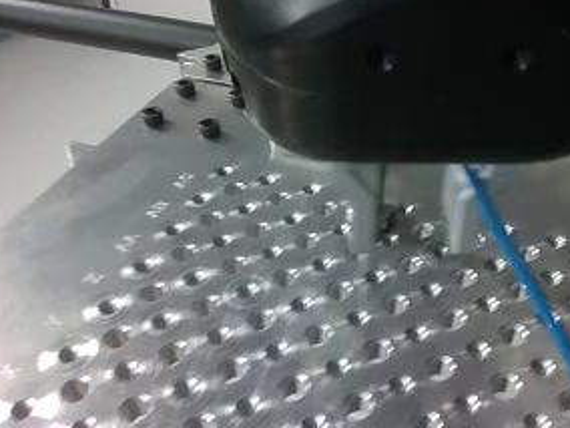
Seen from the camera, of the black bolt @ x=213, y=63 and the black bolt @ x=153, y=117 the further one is the black bolt @ x=213, y=63.
